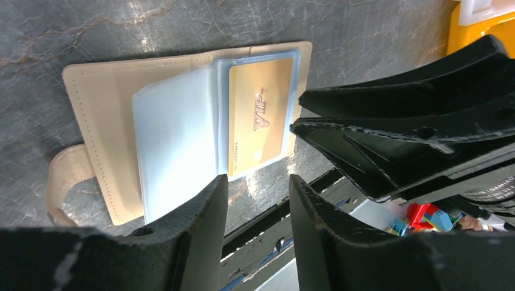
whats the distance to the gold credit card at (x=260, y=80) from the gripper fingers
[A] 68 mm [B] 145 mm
[A]
